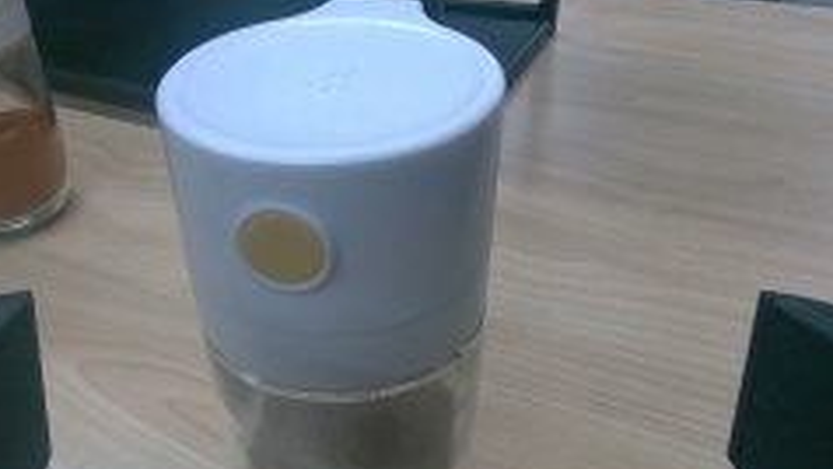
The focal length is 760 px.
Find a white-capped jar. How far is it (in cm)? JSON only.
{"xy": [341, 285], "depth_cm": 12.1}
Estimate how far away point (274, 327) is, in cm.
13.0
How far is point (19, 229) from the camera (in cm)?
34.5
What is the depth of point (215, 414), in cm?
25.4
